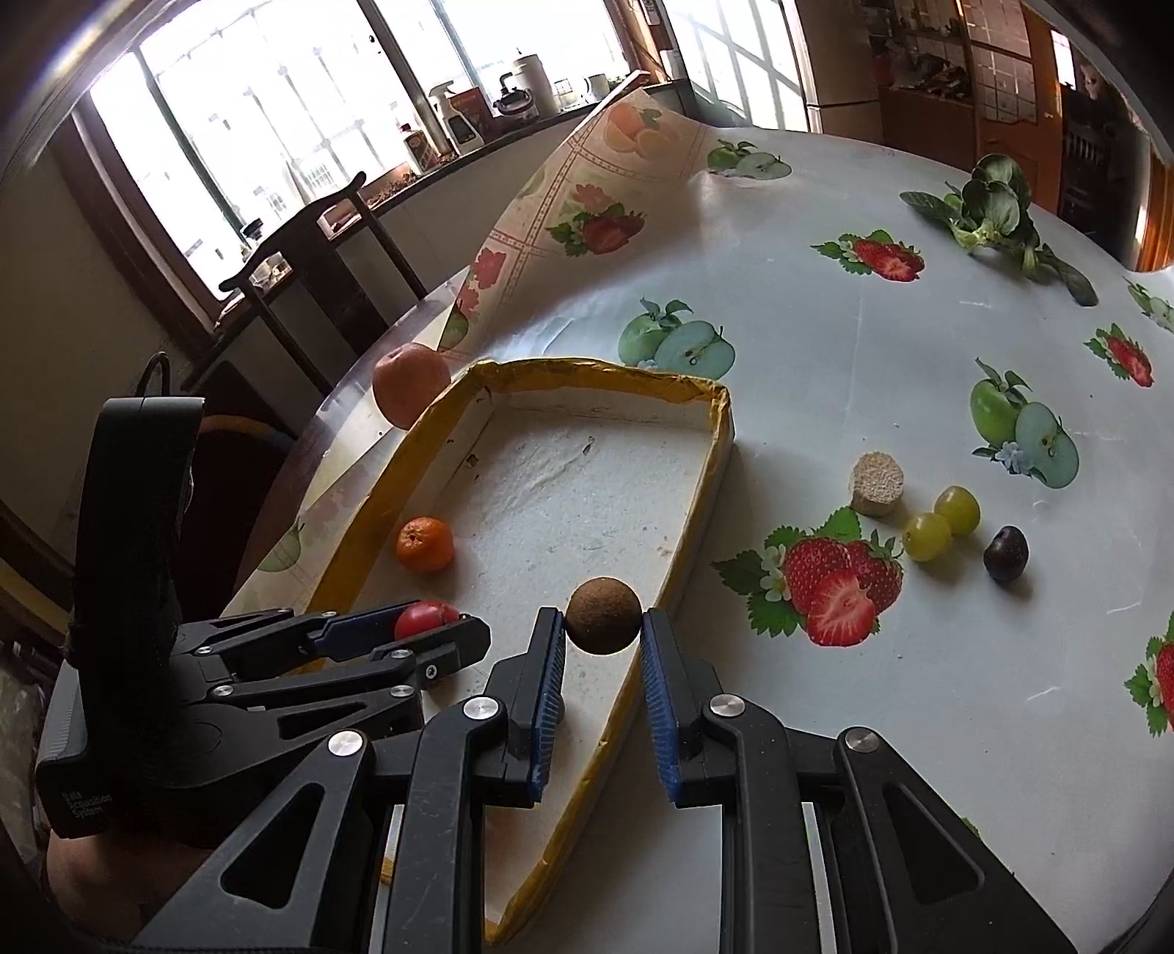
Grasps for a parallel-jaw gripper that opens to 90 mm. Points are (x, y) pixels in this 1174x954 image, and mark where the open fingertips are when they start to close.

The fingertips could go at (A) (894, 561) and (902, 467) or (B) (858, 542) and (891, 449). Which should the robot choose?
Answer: B

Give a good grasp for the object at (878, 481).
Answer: [[867, 539], [876, 449]]

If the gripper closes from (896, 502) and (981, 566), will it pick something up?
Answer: No

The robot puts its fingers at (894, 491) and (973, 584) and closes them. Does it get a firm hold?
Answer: No

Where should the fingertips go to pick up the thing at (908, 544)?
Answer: [[885, 577], [979, 495]]

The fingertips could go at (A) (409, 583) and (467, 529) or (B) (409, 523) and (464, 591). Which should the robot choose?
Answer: A

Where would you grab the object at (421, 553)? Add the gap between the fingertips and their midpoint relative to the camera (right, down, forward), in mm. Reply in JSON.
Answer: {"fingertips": [[409, 591], [463, 519]], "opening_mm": 57, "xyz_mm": [-100, 31, 265]}

